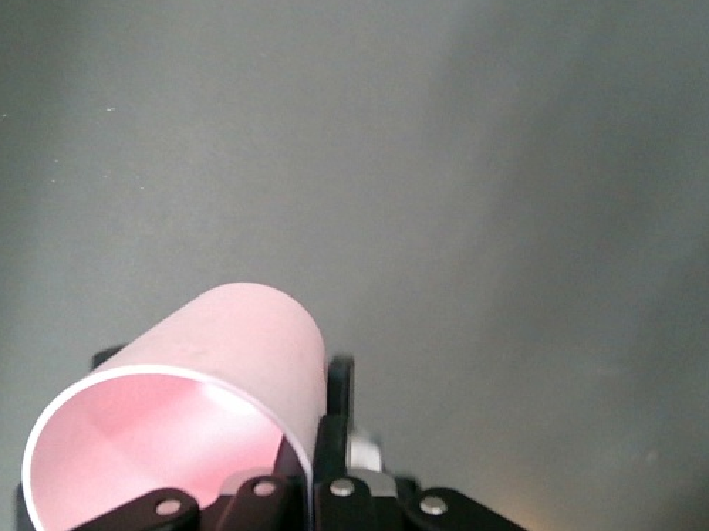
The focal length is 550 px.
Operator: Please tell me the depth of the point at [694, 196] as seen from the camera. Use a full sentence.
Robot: Measured from the camera, the point at [694, 196] is 54.2 centimeters away.
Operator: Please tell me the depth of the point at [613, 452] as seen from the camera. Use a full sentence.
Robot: Measured from the camera, the point at [613, 452] is 67.2 centimeters away.
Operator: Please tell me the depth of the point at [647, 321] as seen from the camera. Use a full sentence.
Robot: Measured from the camera, the point at [647, 321] is 59.8 centimeters away.
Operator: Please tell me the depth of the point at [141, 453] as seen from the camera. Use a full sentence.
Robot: Measured from the camera, the point at [141, 453] is 17.6 centimeters away.
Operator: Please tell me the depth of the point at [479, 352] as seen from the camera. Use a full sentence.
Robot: Measured from the camera, the point at [479, 352] is 62.0 centimeters away.
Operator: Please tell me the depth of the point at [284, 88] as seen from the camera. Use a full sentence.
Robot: Measured from the camera, the point at [284, 88] is 50.9 centimeters away.
